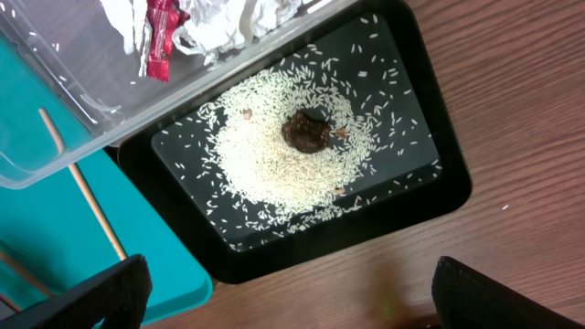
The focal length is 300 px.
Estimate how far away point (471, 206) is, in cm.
29.7
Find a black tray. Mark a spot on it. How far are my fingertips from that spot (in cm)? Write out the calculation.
Where the fingertips would meet: pixel (289, 272), depth ~ 9.5 cm
Black tray: pixel (397, 211), depth ~ 28.9 cm
Forward = object depth - fingertip depth = 28.9 - 9.5 = 19.4 cm
Right of the fingertips ~ 10.5 cm
Down from the fingertips ~ 1.2 cm
Distance = sqrt(forward**2 + right**2 + down**2) = sqrt(19.4**2 + 10.5**2 + 1.2**2) = 22.1 cm
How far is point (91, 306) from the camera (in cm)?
6.9
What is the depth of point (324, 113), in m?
0.267
